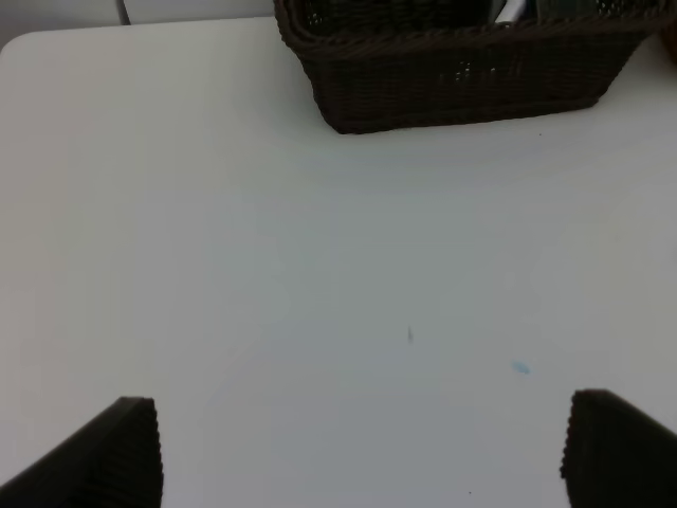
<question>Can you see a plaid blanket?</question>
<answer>nope</answer>
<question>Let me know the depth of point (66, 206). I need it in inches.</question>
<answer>approximately 19.3 inches</answer>
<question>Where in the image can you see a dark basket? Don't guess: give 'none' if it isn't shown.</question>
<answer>(465, 79)</answer>
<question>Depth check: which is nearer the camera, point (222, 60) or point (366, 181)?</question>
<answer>point (366, 181)</answer>
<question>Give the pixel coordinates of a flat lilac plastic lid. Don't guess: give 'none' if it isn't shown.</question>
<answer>none</answer>
